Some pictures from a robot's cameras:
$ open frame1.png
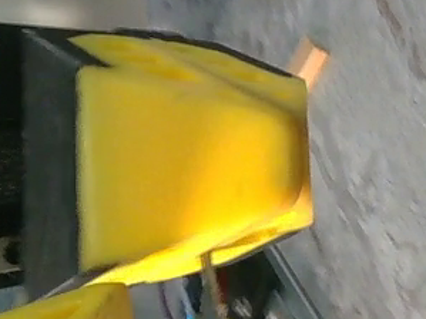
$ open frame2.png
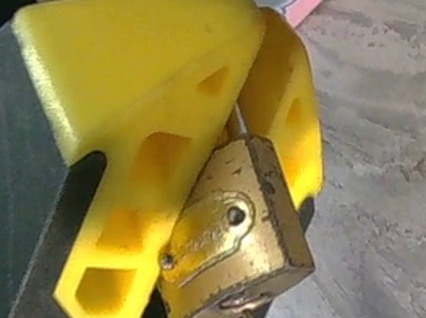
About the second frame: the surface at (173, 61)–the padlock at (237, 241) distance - 1.0 in.
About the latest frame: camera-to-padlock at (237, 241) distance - 3.3 in.
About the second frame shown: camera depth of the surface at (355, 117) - 7.0 in.
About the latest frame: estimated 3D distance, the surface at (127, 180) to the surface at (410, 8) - 3.5 in.
